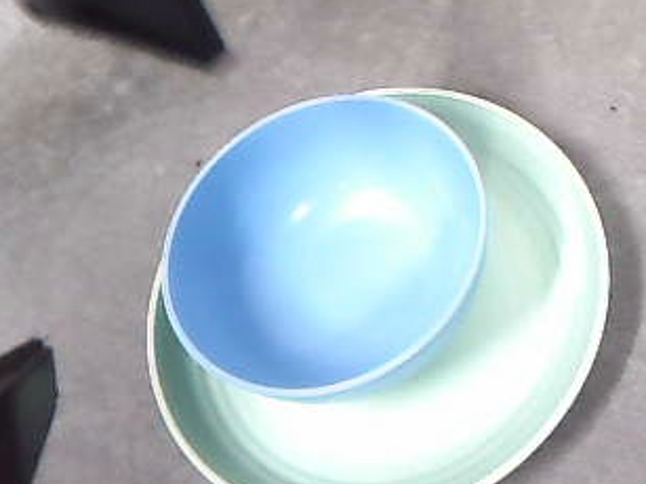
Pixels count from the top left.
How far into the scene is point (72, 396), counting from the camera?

around 45.2cm

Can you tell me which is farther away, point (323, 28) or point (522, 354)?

point (323, 28)

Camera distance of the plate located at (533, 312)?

around 39.9cm

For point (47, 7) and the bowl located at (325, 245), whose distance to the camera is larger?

the bowl located at (325, 245)

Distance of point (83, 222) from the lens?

around 50.0cm

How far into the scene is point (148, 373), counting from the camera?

around 44.6cm

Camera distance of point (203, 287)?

around 40.6cm

